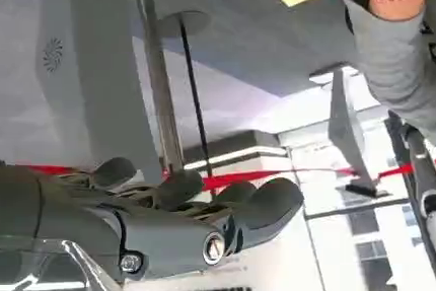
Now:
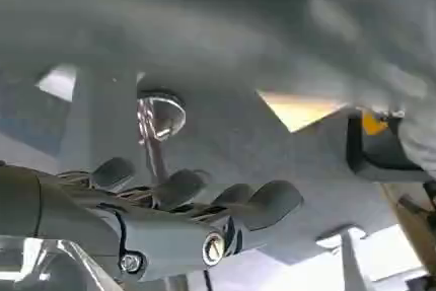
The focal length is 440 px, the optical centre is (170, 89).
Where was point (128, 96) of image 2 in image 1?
out of view
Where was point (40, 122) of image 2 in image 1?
out of view
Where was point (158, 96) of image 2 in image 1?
out of view
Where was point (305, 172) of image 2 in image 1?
[305, 14]
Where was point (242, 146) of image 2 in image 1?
out of view
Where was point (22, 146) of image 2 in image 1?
out of view
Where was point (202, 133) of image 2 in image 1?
out of view
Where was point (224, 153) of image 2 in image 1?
out of view
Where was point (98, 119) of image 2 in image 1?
out of view
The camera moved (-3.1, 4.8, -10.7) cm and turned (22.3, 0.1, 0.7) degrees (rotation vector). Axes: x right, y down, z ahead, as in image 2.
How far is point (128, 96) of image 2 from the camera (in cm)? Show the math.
Same point in image 1: out of view, so can't triangulate
Estimated depth ≈ 144.2 cm
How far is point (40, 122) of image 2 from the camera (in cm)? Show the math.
Same point in image 1: out of view, so can't triangulate
Estimated depth ≈ 165.2 cm
